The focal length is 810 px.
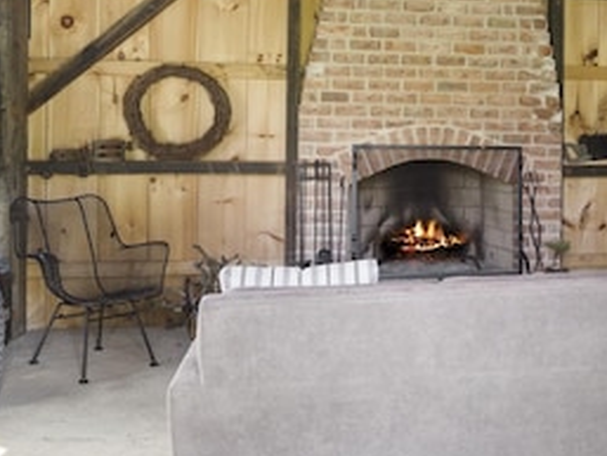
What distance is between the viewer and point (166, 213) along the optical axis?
21.1 ft

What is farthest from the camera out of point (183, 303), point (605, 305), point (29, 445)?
point (183, 303)

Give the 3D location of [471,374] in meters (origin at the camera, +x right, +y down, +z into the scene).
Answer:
(0.57, 0.50, 2.76)

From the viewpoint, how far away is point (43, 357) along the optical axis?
5.61 m

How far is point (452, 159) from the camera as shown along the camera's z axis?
6.04 metres

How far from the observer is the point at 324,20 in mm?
5902

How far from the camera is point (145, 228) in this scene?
644cm

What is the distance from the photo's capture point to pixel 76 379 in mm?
5074

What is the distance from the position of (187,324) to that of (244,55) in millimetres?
2034

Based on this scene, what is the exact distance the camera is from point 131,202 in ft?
21.1

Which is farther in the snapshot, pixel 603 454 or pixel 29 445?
pixel 29 445

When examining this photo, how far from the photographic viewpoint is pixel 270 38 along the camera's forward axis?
20.7 ft

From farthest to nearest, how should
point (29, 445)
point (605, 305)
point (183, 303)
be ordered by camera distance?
point (183, 303) > point (29, 445) > point (605, 305)

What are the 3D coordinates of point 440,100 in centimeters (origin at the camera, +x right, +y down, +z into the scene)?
(103, -96, 597)

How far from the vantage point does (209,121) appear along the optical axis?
6.35 m

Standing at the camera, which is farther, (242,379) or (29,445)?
(29,445)

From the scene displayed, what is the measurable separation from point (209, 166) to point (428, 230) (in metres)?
1.78

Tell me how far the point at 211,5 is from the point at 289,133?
1128mm

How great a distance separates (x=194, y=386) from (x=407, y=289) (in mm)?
743

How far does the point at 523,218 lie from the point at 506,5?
5.42 ft

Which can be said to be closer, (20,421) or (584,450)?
(584,450)

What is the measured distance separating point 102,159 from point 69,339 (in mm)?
1292

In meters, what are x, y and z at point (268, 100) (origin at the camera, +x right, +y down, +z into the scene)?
(-0.25, -0.99, 6.35)
